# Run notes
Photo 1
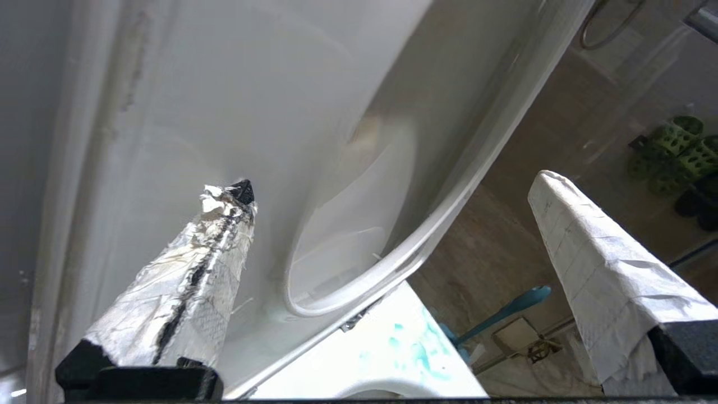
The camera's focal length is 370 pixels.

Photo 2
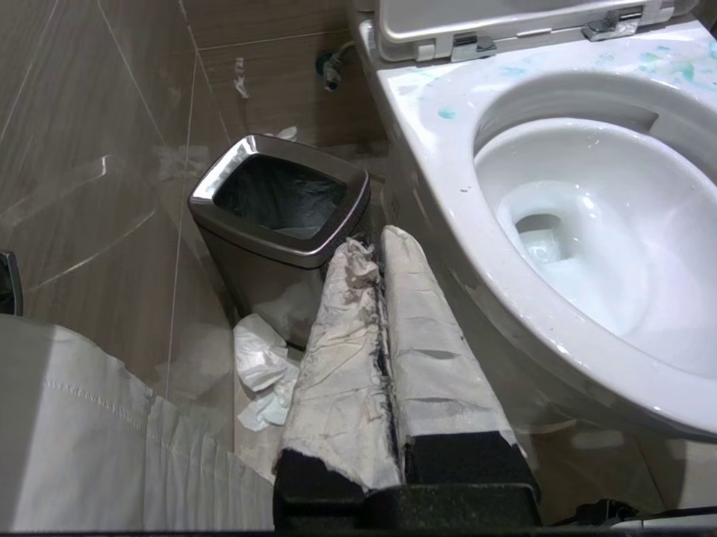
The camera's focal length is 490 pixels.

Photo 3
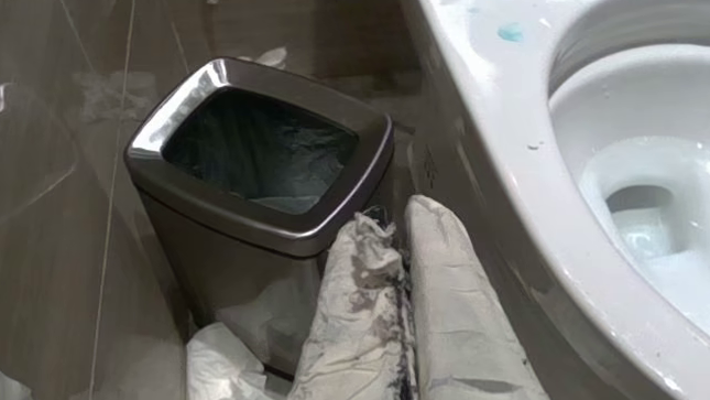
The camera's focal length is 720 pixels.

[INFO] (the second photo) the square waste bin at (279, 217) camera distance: 83.1cm
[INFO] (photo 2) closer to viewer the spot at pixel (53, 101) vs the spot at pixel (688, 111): the spot at pixel (53, 101)
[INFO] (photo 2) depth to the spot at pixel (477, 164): 60.2cm
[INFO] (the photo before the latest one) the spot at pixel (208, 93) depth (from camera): 101.1cm
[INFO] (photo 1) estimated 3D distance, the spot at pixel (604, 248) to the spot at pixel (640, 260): 0.7cm
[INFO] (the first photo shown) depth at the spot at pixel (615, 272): 8.2cm
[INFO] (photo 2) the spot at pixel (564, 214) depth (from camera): 73.5cm
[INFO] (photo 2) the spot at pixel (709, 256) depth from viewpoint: 57.9cm
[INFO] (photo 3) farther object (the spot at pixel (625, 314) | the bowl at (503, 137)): the bowl at (503, 137)
